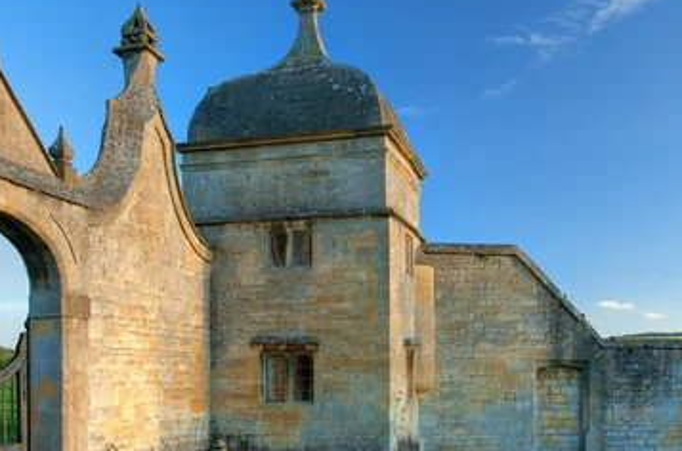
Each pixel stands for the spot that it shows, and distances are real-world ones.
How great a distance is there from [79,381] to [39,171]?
9.31 feet

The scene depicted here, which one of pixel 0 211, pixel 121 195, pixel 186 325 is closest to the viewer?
pixel 0 211

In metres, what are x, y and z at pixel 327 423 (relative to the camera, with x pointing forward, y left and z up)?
(15.40, 0.25, -3.61)

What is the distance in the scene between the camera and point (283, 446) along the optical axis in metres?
15.5

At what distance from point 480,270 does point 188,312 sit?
703 cm

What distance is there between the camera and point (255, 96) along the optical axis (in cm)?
1685

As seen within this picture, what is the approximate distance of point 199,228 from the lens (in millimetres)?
16434

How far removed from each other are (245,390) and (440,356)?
4946mm

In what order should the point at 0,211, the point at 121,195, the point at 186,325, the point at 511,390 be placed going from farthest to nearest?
the point at 511,390 > the point at 186,325 > the point at 121,195 > the point at 0,211

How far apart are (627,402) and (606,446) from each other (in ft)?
3.39

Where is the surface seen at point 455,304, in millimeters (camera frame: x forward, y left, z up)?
(18809, -2519, -1753)

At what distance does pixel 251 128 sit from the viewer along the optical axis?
54.3 feet

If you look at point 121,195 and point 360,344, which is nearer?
point 121,195

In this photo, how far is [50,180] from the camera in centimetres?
1091

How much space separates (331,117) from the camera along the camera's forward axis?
53.0 feet

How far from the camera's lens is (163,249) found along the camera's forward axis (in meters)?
14.0

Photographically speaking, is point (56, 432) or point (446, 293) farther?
point (446, 293)

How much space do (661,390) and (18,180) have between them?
1399 cm

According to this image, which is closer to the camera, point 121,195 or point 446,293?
point 121,195

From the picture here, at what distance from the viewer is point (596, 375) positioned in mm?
18363

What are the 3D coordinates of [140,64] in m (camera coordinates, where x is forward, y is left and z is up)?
(14.04, 3.37, 2.71)

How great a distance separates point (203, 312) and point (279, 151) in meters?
3.41

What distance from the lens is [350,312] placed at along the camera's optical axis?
51.0 ft
